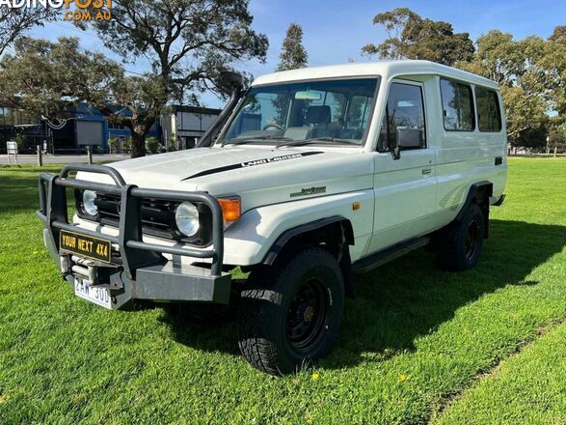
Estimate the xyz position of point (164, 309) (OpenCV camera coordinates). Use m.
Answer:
(-1.06, 0.87, 4.09)

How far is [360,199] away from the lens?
3550mm

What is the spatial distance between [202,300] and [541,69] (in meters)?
45.5

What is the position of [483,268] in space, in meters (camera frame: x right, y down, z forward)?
(2.45, 0.68, 5.62)

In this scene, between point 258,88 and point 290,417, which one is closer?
point 290,417

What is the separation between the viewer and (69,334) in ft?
11.8

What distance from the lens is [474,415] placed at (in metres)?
2.67

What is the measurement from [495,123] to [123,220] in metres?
5.15

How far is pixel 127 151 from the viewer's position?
1934 inches

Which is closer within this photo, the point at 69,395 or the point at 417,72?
the point at 69,395

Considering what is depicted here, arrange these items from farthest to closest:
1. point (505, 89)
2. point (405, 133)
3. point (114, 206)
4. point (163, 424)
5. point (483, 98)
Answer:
1. point (505, 89)
2. point (483, 98)
3. point (405, 133)
4. point (114, 206)
5. point (163, 424)

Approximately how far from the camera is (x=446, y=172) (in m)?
4.83

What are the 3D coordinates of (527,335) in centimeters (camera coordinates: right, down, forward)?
(195, 98, 366)

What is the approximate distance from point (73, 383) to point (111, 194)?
1248 millimetres

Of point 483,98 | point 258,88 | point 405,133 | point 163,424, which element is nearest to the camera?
point 163,424

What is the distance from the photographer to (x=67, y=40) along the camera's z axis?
21.7 meters

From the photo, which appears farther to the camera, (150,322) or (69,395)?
(150,322)

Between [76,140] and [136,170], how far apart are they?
5683 centimetres

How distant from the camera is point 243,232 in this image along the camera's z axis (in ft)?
8.88

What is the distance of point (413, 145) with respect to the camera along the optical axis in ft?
12.6

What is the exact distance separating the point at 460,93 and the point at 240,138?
263 centimetres

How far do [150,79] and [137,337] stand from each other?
2081 cm

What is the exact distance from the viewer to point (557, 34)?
52.1 metres
